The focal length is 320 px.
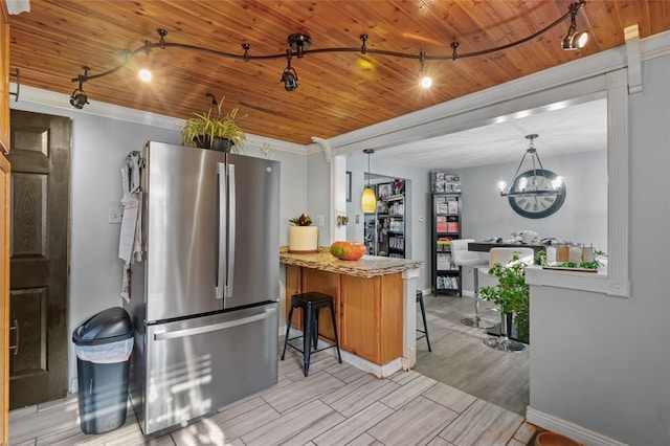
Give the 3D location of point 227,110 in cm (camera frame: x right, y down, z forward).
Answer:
(-95, -99, 282)

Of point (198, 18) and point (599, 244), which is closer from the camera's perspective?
point (198, 18)

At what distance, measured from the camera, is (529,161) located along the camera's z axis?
197 inches

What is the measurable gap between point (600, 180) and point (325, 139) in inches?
155

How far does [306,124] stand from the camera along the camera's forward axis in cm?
316

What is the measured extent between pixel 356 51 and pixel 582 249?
1954mm

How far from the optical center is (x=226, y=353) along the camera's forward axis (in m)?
2.27

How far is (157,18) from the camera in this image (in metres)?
1.53

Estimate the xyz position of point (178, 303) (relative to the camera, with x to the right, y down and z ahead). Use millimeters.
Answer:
(-1015, 519, 2072)

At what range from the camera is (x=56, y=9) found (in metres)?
1.49

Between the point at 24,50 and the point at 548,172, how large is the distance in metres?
5.92

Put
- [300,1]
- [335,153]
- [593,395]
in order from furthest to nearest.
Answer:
[335,153] > [593,395] > [300,1]

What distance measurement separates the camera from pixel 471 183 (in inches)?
226

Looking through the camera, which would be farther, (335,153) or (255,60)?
(335,153)

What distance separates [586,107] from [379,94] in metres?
1.98

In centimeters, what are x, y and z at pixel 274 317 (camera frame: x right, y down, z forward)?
(-48, 76, 256)

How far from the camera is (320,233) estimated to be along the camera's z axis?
3867 millimetres

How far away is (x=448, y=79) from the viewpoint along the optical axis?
7.11 feet

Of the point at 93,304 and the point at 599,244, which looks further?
the point at 599,244

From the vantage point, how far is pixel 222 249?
223 centimetres

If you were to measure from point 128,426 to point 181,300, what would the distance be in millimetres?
884

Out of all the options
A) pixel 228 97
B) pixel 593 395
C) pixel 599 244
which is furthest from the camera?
pixel 599 244

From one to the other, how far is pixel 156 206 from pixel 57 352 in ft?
5.01
